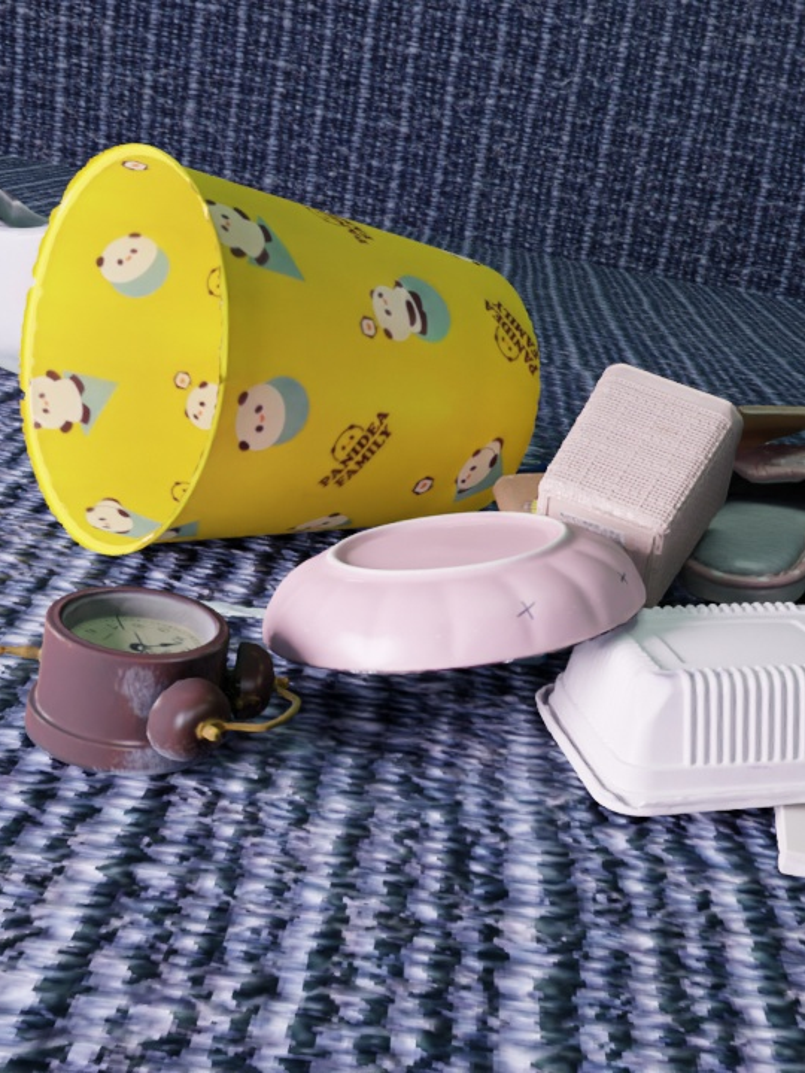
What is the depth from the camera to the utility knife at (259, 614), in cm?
73.4
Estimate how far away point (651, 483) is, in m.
0.749
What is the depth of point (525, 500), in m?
0.830
